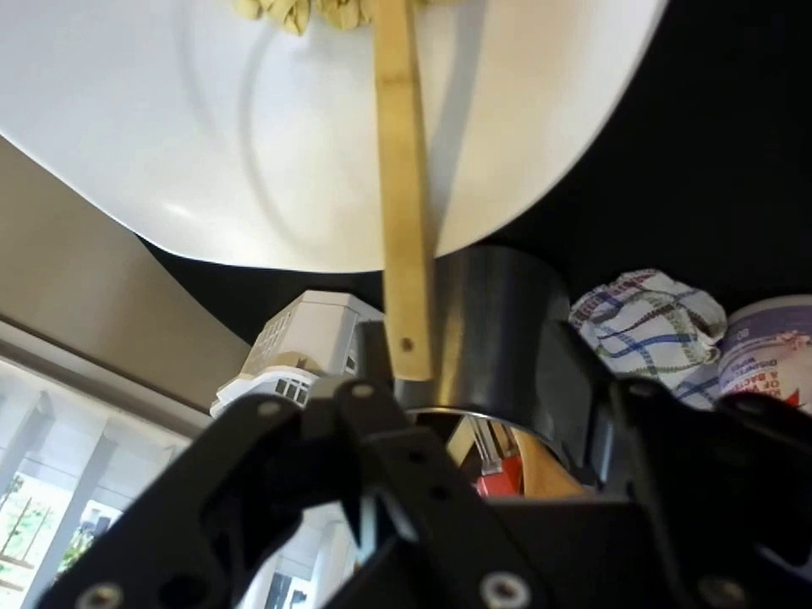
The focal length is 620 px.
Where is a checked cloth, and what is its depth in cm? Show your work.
Position in the image: (647, 325)
Edges: (582, 296), (719, 357)
Apparent size = sqrt((719 - 582)**2 + (357 - 296)**2) = 150 px
Actual size ~ 11.6 cm
Depth = focal length * actual size / apparent size = 620 * 11.6 / 150 = 47.9 cm
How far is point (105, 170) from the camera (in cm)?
31.7
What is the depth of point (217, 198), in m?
0.34
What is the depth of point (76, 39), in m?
0.30
